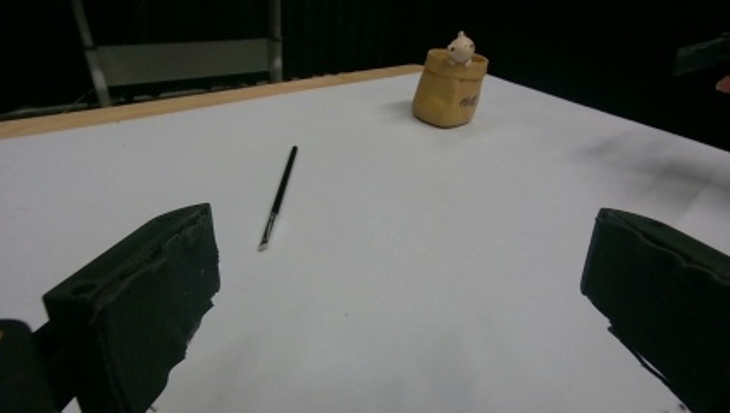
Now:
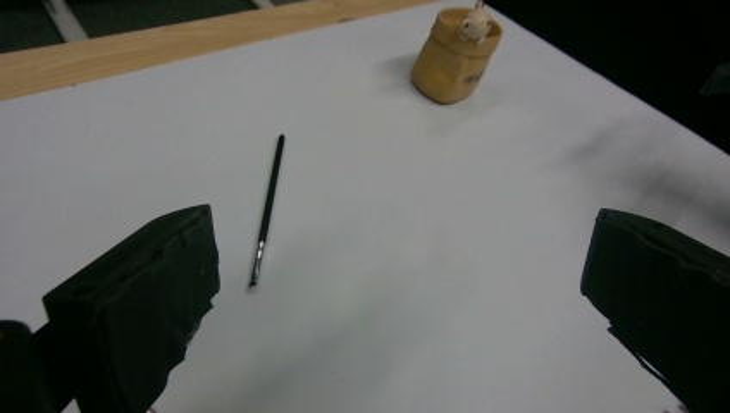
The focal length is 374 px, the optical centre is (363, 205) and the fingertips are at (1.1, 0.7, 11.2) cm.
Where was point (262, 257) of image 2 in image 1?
[273, 229]
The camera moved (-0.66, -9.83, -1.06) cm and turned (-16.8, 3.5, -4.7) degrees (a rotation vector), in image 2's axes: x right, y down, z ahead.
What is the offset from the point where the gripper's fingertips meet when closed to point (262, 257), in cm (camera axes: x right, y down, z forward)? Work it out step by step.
Same point in image 1: (273, 229)
Lens distortion: small
With the camera's turn undone = (273, 229) rotated by (16.8, -3.5, 4.7) degrees = (248, 108)
Shift in y = 108 - 257 = -149 px
Pixels from centre = 108 - 205 = -97 px
Depth = (focal length · move down - pixels from centre · move ahead) / shift = (374 · (-9.83) - (-97) · (-1.06)) / (-149) = (-3676.42 - 102.82) / (-149) = -3779.24 / (-149) = 25.4 cm
Right of the camera = (x - centre x) · depth / focal length = (262 - 363) · 25.4 / 374 = -6.9 cm
Down from the camera = (y - centre y) · depth / focal length = (257 - 205) · 25.4 / 374 = 3.5 cm
From the fingertips = (right, down, depth) - fingertips = (-6.9, 3.5, 25.4) - (1.1, 0.7, 11.2) = (-8.0, 2.8, 14.2) cm
Between the fingers? no
